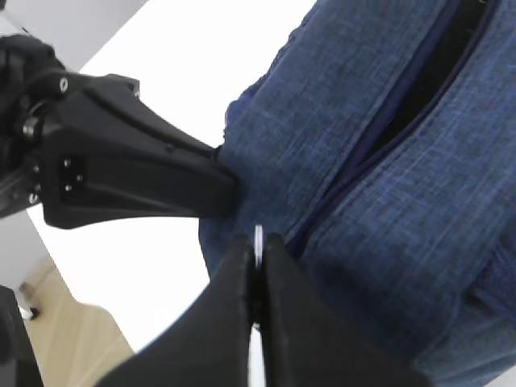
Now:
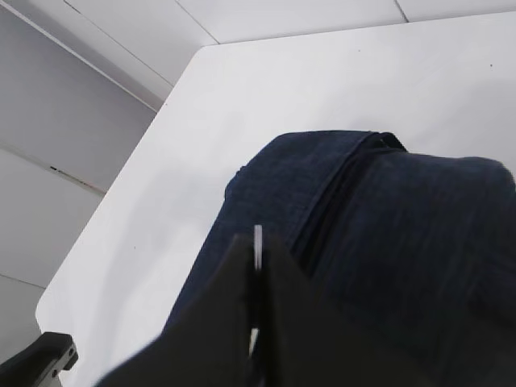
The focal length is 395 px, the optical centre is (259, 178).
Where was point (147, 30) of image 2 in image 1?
out of view
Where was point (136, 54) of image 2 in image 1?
out of view
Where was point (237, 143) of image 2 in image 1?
[267, 20]
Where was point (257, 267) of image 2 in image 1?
on the gripper
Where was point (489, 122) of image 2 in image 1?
out of view
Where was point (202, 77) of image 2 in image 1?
out of view
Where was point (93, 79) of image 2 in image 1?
out of view
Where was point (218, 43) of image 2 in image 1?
out of view
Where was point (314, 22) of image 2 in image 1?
out of view
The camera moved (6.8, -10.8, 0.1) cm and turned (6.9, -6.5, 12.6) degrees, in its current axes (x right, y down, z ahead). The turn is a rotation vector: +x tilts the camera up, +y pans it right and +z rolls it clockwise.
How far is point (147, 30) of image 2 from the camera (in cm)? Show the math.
In image 1: out of view, so can't triangulate
Estimated depth ~ 90.6 cm
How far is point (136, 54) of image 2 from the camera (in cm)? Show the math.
In image 1: out of view, so can't triangulate
Estimated depth ~ 107.9 cm
